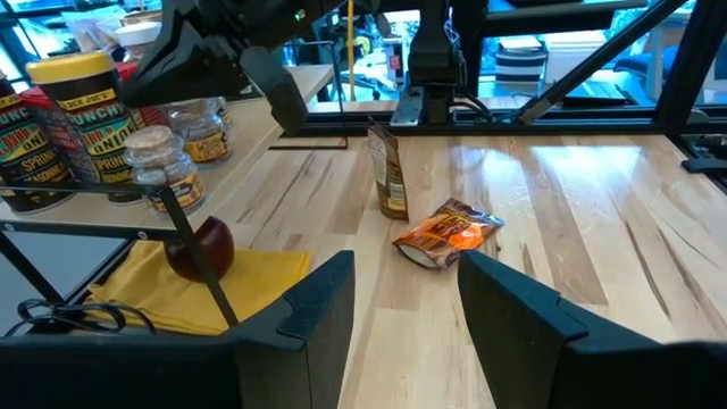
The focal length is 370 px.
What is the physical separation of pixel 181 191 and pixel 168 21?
0.396 ft

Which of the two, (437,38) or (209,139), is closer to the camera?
(209,139)

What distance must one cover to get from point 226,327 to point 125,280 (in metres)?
0.153

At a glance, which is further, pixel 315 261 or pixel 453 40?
pixel 453 40

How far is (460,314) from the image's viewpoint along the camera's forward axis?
35.4 centimetres

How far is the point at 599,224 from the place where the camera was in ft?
1.425

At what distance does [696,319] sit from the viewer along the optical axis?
322 millimetres

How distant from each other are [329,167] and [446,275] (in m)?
0.296

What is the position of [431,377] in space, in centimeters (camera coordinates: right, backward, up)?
(5.4, -30.7, -14.2)

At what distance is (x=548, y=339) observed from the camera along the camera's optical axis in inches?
2.40

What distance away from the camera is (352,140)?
2.258ft

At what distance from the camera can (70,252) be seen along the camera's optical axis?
1.504ft

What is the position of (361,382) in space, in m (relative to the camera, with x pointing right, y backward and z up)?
(-0.004, -0.309, -0.146)

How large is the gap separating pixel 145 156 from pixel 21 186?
0.111 metres

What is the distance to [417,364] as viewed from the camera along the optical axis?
1.041 ft

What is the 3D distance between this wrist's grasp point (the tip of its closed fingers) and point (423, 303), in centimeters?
27.4

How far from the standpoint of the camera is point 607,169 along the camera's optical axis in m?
0.526

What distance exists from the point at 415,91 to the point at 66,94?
2.104 feet

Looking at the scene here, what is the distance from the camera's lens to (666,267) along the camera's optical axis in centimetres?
37.2

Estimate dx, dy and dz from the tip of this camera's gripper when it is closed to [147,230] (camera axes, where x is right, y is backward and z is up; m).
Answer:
(-0.168, -0.154, 0.004)

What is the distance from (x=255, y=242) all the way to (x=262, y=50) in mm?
293

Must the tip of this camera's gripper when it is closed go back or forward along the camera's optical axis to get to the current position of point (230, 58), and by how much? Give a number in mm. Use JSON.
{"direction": "forward", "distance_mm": 141}

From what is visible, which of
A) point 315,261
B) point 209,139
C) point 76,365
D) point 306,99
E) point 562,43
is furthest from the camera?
point 562,43

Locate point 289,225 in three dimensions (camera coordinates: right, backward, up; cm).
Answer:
(-10.5, -49.7, -2.3)

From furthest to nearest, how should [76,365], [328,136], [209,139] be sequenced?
[328,136] → [209,139] → [76,365]

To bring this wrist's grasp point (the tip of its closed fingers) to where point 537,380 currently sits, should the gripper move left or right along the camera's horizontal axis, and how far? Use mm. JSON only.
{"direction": "right", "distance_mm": 20}

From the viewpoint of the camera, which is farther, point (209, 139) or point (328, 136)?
point (328, 136)
